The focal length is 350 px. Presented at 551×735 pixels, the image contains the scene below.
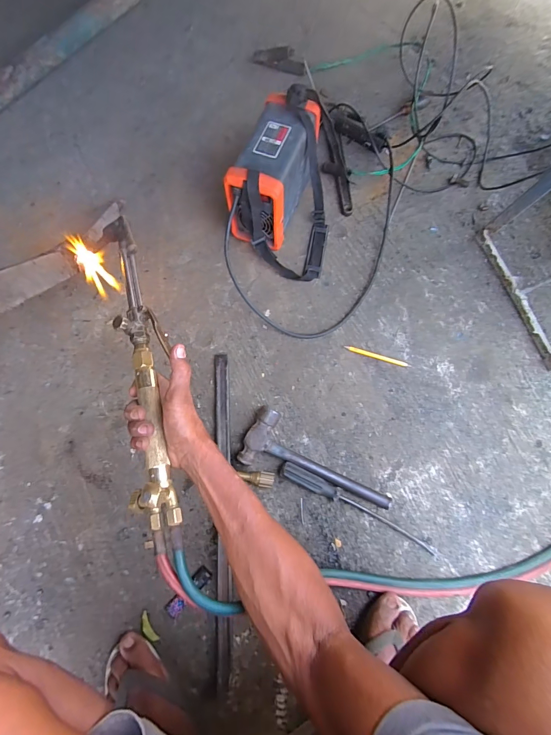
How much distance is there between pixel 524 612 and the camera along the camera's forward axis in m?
0.238

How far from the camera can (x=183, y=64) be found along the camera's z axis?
2.999 feet

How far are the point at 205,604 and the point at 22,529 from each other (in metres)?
0.401

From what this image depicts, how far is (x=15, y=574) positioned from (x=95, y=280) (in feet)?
1.635

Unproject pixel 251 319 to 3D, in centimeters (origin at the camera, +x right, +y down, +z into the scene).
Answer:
(-4.9, -9.7, 69.4)

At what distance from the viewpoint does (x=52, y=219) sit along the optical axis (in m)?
0.767

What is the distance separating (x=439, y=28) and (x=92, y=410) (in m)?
1.212

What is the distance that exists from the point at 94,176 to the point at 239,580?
2.936 ft

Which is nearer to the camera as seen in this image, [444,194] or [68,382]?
[68,382]

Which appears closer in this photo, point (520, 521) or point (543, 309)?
point (520, 521)

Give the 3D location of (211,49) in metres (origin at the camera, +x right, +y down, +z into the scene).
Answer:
(-0.174, -0.859, 0.936)

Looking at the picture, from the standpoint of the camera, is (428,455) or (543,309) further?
(543,309)

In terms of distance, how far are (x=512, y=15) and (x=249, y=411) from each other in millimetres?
1274

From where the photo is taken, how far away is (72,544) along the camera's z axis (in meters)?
0.574

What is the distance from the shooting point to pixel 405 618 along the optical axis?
1.747ft

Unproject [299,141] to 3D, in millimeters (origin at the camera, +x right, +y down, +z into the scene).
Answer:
(45, -412, 630)

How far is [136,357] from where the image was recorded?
1.531 ft

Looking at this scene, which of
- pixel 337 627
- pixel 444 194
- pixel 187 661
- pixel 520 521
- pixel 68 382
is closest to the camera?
pixel 337 627

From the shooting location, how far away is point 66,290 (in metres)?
0.721

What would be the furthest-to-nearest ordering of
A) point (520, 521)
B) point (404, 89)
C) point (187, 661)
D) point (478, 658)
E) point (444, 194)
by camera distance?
point (404, 89) → point (444, 194) → point (520, 521) → point (187, 661) → point (478, 658)

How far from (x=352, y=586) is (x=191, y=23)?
55.29 inches

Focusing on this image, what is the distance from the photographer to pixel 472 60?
876 millimetres

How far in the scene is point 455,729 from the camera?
0.225m
